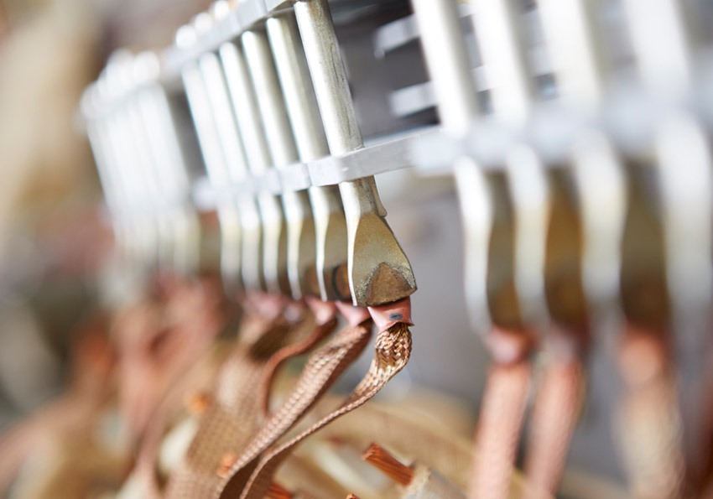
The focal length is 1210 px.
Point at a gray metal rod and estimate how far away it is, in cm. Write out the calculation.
Pixel: (312, 151)
Edge pixels: (282, 15), (340, 297)
Size in pixels = √((340 - 282)² + (297 - 15)²) = 288 px
True size ≈ 8.1 cm
Depth = focal length · true size / size in pixels = 1210 · 8.1 / 288 = 34.0 cm
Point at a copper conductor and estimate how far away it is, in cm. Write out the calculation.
Pixel: (388, 465)
Edge pixels: (366, 449), (412, 480)
Size in pixels = √((412 - 366)² + (480 - 449)²) = 55 px
True size ≈ 1.5 cm
Depth = focal length · true size / size in pixels = 1210 · 1.5 / 55 = 33.0 cm
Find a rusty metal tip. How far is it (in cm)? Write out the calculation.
Pixel: (377, 264)
Edge pixels: (366, 215), (386, 303)
Size in pixels = √((386 - 366)² + (303 - 215)²) = 90 px
True size ≈ 2.4 cm
Depth = focal length · true size / size in pixels = 1210 · 2.4 / 90 = 32.3 cm
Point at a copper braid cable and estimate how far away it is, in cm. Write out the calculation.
Pixel: (291, 353)
Edge pixels: (258, 406), (335, 309)
Size in pixels = √((335 - 258)² + (406 - 309)²) = 124 px
True size ≈ 3.7 cm
Depth = focal length · true size / size in pixels = 1210 · 3.7 / 124 = 36.1 cm
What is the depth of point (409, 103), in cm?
41.2
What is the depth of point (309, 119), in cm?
34.2
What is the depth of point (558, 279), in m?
0.381
